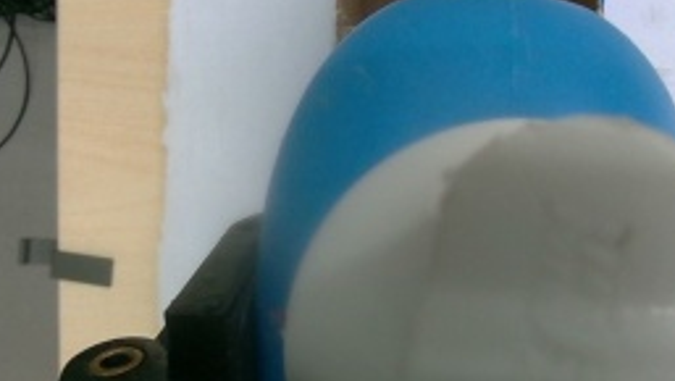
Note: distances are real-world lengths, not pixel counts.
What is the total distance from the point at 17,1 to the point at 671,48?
1131mm

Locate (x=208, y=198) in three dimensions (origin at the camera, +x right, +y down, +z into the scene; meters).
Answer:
(-0.086, 0.006, 0.396)

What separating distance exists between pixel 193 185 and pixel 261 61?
0.10m

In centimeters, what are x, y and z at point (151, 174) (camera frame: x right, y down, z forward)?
(-12.9, -1.0, 41.3)

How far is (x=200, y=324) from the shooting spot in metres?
0.07

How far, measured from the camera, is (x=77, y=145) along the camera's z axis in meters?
0.42

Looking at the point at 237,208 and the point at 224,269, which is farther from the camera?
the point at 237,208

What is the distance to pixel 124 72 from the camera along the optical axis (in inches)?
16.11

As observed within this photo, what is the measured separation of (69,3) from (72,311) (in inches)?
8.49

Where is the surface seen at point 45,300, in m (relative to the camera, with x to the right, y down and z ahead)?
(-0.568, 0.218, 1.161)

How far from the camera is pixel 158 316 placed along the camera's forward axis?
16.39 inches

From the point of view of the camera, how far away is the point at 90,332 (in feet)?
1.40

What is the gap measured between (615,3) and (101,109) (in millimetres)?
359

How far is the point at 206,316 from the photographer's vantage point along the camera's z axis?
0.244ft

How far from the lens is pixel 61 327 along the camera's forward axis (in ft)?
1.41

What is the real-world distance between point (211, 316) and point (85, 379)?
0.052 feet

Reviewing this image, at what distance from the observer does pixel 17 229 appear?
1160 millimetres

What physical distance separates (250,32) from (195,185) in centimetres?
10.8

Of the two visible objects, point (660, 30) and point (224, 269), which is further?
point (660, 30)

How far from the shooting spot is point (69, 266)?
0.42 m

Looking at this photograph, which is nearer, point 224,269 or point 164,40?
point 224,269
